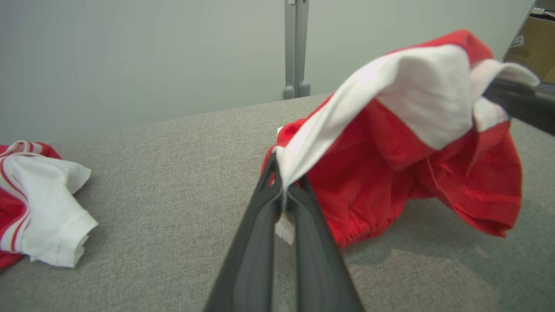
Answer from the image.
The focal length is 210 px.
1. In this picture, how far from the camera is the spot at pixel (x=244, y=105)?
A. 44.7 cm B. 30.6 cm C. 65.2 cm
C
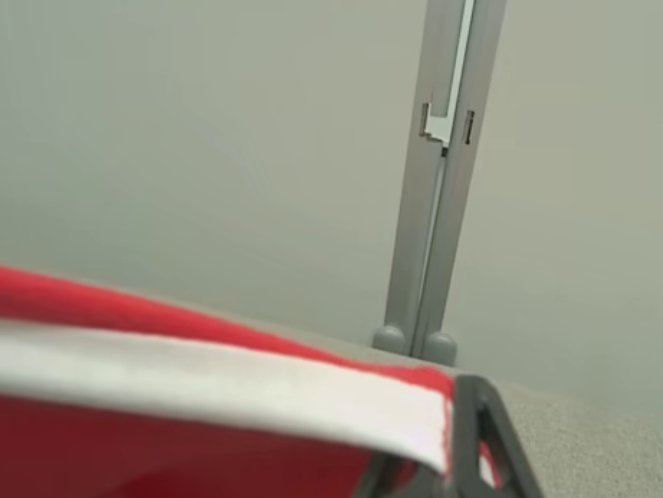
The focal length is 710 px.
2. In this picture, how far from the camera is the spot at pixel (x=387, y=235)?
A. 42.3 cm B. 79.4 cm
B
